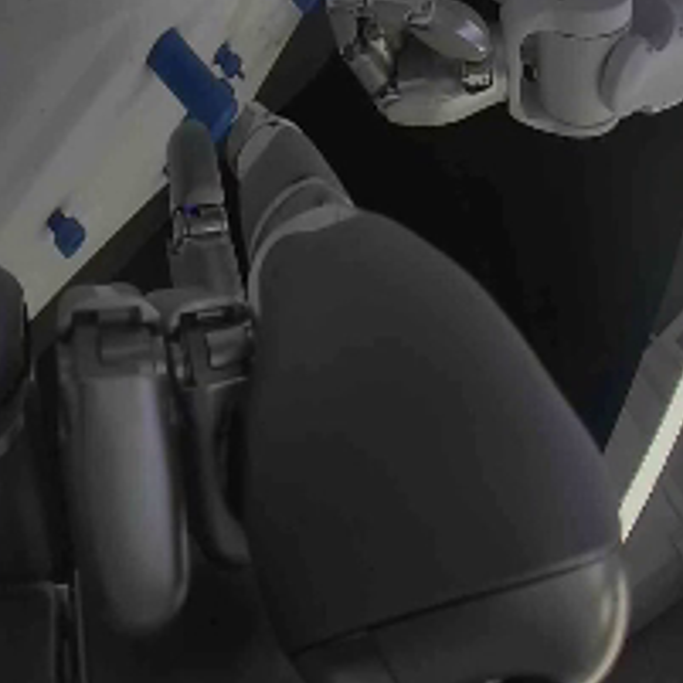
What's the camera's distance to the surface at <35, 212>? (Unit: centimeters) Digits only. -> 15.6
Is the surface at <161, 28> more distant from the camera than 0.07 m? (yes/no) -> Yes
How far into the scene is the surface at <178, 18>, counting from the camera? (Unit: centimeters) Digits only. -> 15.8
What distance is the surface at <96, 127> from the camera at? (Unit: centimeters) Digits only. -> 15.8
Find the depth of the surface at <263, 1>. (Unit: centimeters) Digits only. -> 26.7
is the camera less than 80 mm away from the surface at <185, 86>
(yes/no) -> No
